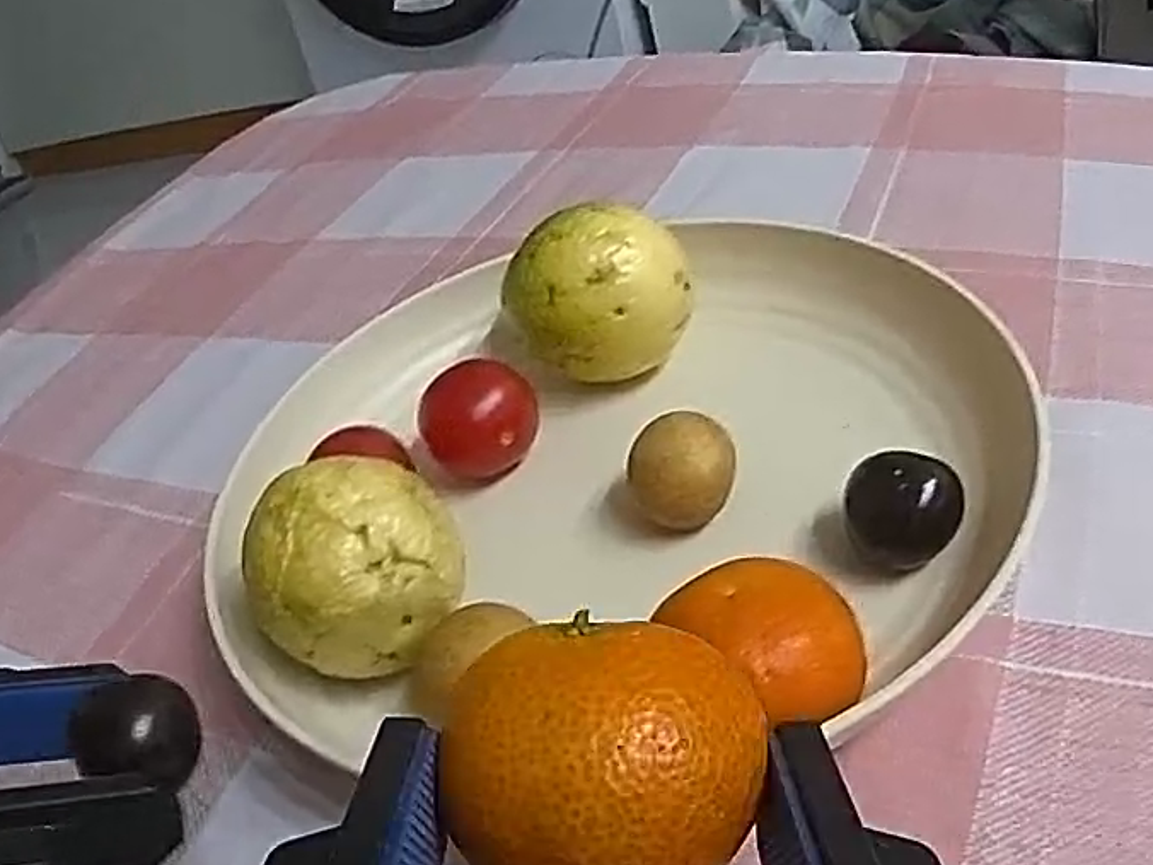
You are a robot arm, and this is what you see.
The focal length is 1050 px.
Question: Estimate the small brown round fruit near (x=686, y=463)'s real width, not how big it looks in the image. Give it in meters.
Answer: 0.023 m

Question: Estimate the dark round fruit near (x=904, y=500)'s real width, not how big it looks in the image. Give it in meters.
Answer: 0.025 m

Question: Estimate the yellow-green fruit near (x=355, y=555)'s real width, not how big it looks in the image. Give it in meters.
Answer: 0.045 m

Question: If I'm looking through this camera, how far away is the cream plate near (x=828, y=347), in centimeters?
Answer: 27.3 cm

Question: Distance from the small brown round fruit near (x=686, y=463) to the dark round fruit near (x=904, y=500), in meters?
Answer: 0.048 m

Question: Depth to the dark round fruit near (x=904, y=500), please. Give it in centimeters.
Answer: 20.2 cm

